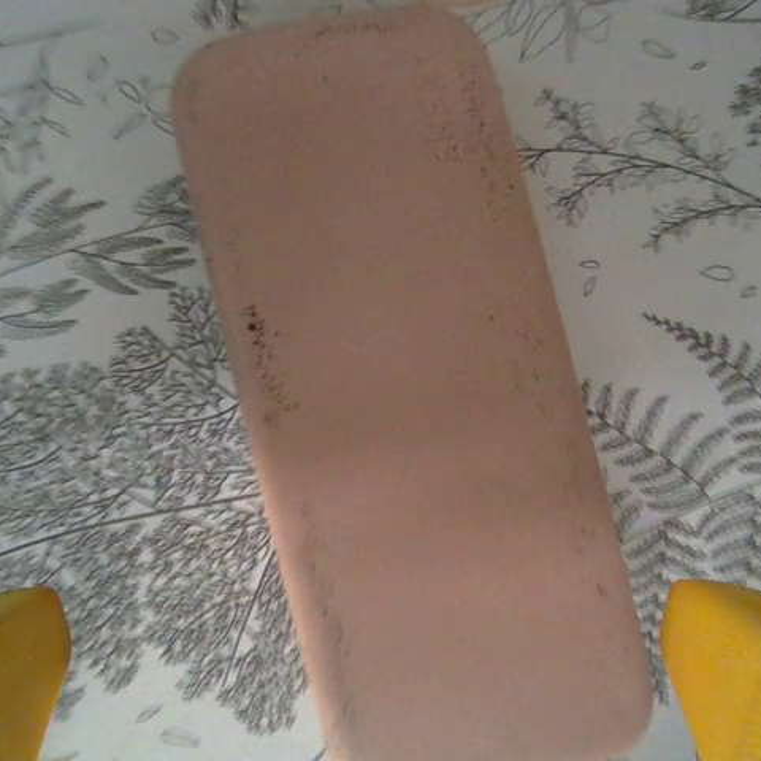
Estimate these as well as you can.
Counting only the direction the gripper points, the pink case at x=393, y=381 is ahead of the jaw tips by 1.7 inches.
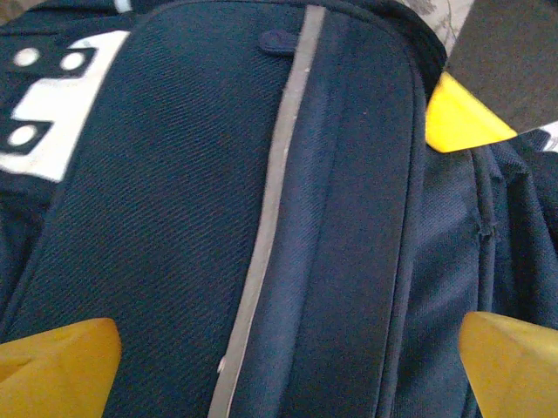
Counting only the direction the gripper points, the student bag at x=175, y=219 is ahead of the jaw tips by 2.0 inches.
